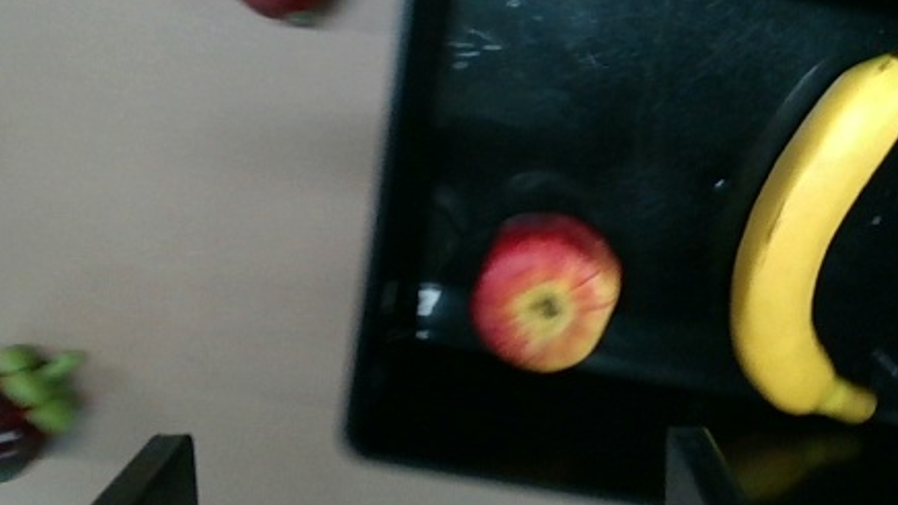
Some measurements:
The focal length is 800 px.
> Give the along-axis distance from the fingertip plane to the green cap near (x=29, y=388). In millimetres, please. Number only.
239
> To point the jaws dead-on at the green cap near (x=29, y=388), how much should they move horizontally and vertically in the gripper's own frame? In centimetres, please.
left: 22.6, then down: 8.4
